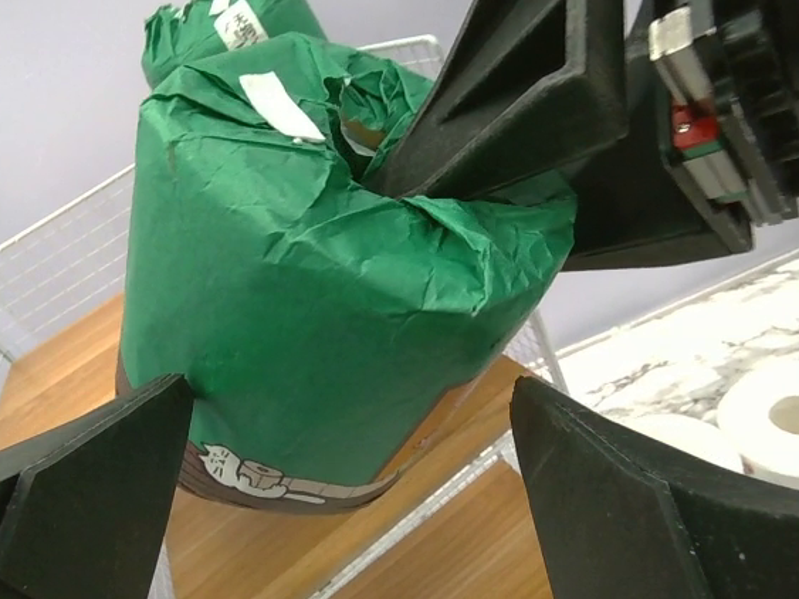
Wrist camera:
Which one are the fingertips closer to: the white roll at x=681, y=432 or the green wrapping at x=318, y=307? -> The green wrapping
